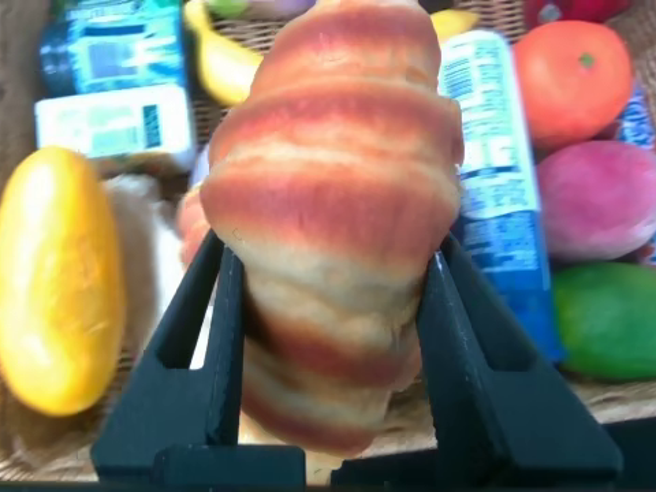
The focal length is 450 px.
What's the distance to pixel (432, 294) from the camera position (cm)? 10.4
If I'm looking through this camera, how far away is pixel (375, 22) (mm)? 103
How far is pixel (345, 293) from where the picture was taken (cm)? 9.8
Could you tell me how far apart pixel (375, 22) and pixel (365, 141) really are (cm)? 3.0
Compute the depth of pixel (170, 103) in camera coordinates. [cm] 24.3
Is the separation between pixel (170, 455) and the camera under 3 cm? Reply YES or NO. NO
